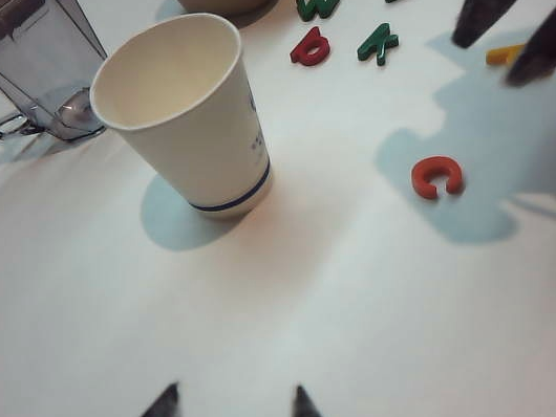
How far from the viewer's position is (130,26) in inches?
16.57

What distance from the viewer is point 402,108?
27.7 cm

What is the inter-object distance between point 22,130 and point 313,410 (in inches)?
10.88

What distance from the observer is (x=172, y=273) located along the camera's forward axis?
255 mm

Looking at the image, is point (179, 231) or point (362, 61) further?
point (362, 61)

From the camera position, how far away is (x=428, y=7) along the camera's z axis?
1.056ft

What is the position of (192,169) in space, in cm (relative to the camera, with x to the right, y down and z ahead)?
(-4.0, -1.8, 22.3)

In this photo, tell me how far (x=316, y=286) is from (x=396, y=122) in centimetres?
11.0

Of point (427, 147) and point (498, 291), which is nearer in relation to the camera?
point (498, 291)

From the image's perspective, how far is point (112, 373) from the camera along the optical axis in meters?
0.230

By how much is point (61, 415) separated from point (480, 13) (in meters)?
0.255

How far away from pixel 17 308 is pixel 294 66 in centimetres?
22.8

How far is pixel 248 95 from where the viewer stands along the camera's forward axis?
22.1 cm

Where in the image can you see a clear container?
(11,46)

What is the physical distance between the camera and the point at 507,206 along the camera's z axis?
223 millimetres

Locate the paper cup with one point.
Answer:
(186, 108)

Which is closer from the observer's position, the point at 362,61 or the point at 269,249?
the point at 269,249

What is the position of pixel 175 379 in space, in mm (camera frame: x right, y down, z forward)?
(-47, 79, 219)

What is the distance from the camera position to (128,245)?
0.902ft
